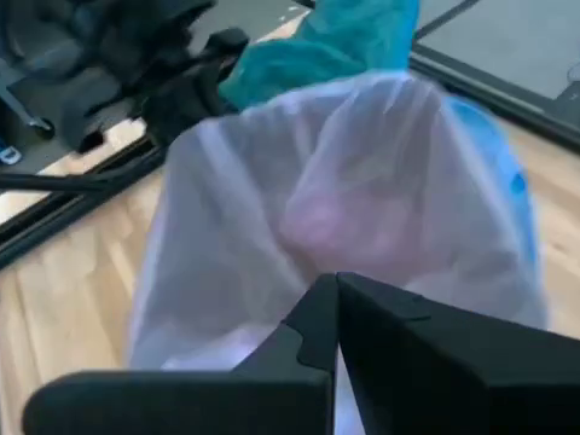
Say the depth of the spot at pixel column 170, row 83.
A) 0.148 metres
B) 0.074 metres
C) 0.590 metres
D) 0.295 metres
D
Say the depth of the spot at pixel column 80, row 338.
A) 1.047 metres
B) 2.228 metres
C) 0.492 metres
D) 4.740 metres
C
Say the depth of the spot at pixel column 145, row 210.
A) 1.067 metres
B) 0.600 metres
B
Say the depth of the spot at pixel column 17, row 268.
A) 0.595 metres
B) 0.274 metres
A
Say the depth of the spot at pixel column 148, row 36.
A) 0.280 metres
B) 0.185 metres
A
Say the depth of the spot at pixel column 10, row 75.
A) 1.128 metres
B) 2.118 metres
B
